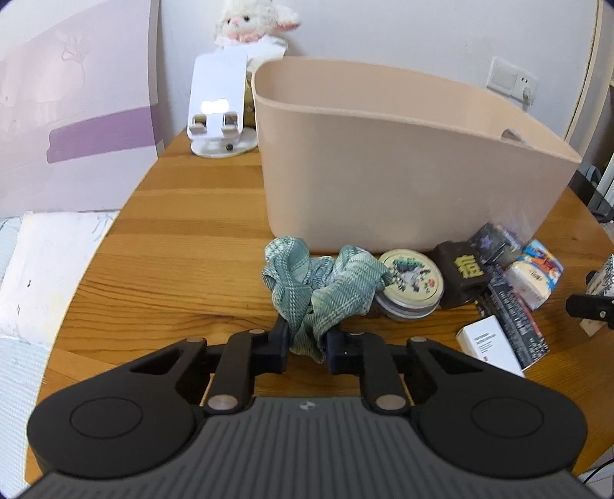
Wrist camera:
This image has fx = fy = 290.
Give a pixel on the green plaid scrunchie, and its distance along the optical axis in cm. -> [322, 288], 13.5 cm
How far back from the lens is the spot at pixel [499, 78]? -> About 49.9 cm
Calculate the distance from the spot at pixel [522, 137] to the wooden table at [192, 246]. -> About 36.5 cm
I want to know how far the white box at [489, 346] is from the camera. -> About 15.9 cm
